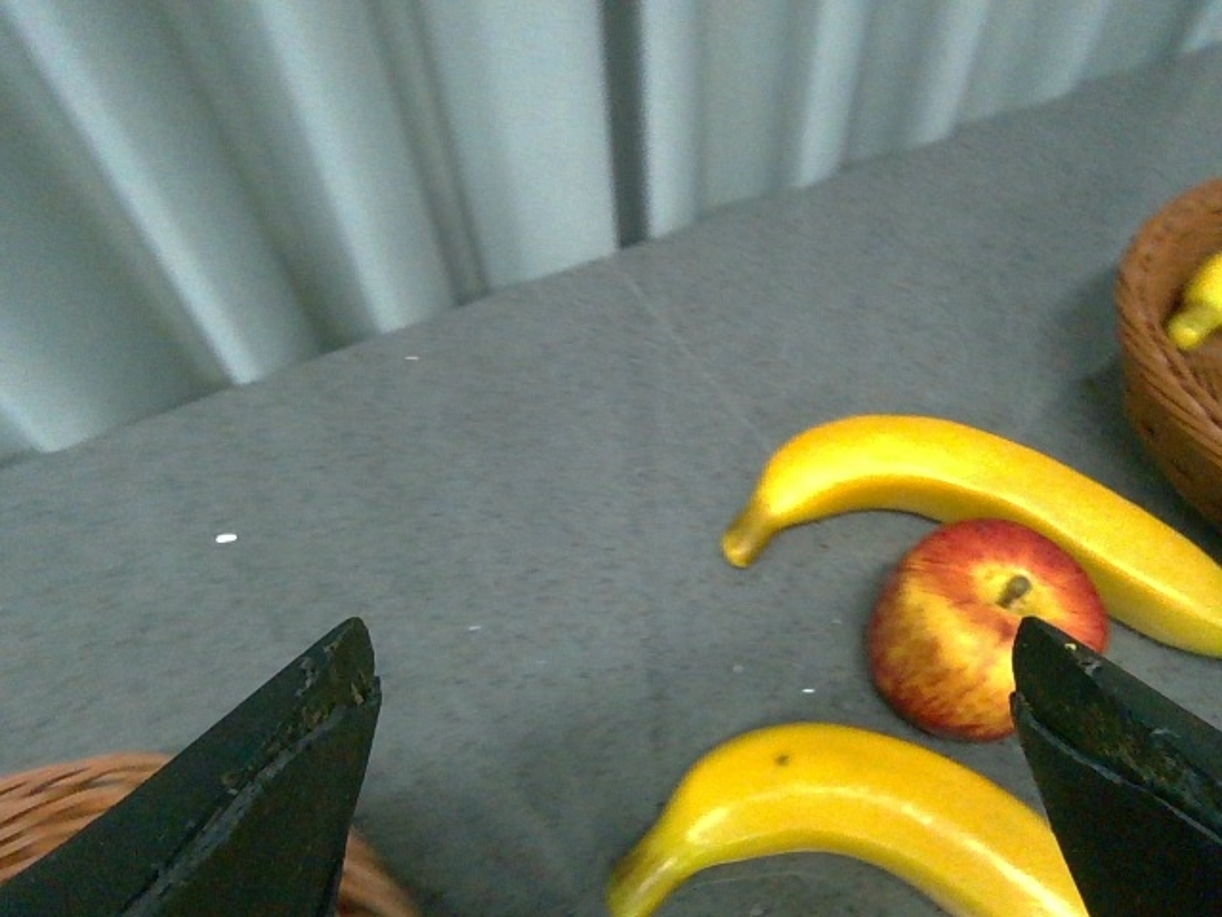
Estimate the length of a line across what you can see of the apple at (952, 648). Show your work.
Actual size ~ 7.8 cm
Opposite edges: (892, 704), (1061, 549)
Size in the image = sqrt((1061 - 892)**2 + (704 - 549)**2) = 229 px
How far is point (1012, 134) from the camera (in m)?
0.55
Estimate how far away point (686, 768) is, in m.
0.27
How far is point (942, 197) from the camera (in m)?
0.50
